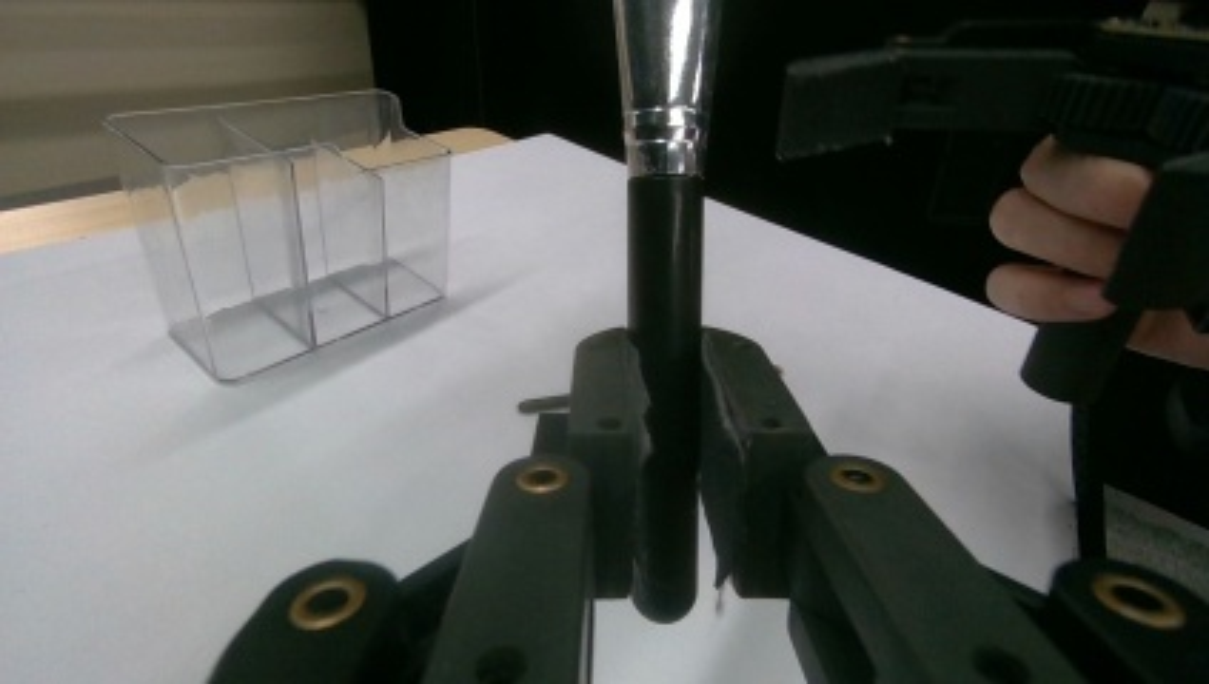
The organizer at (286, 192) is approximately 0.134 m in width.
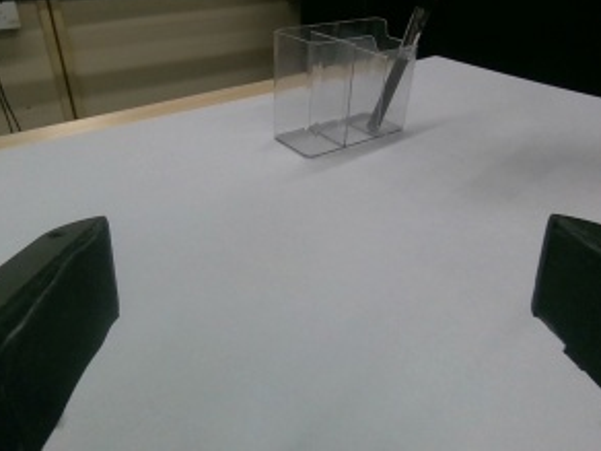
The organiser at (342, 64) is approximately 0.130 m in width.
